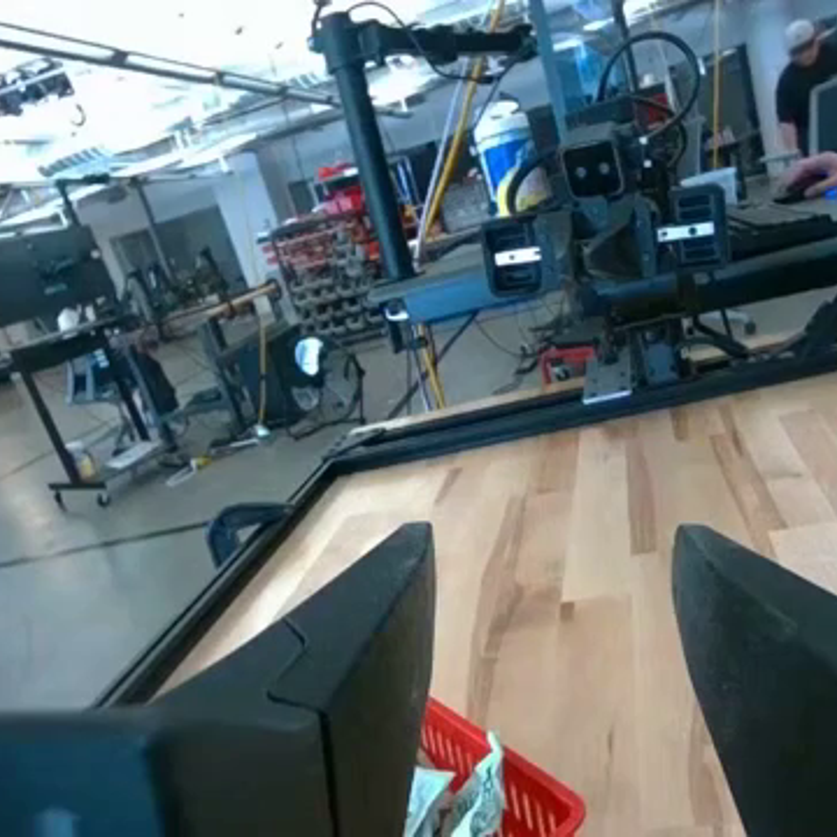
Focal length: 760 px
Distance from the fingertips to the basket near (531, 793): 0.188 meters.
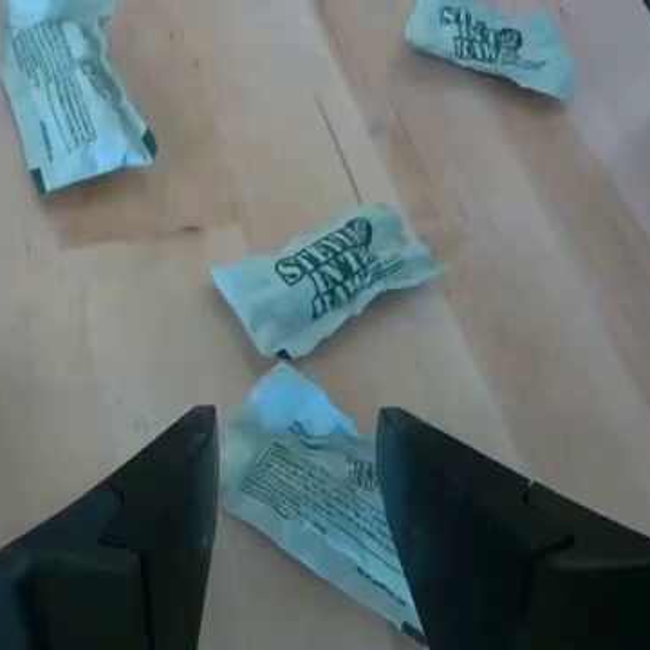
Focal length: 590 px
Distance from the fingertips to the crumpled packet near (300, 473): 0.012 meters.
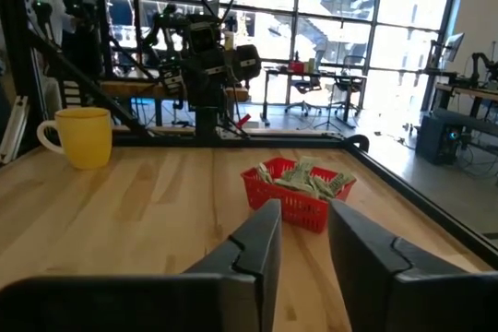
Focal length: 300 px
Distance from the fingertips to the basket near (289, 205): 0.319 meters.
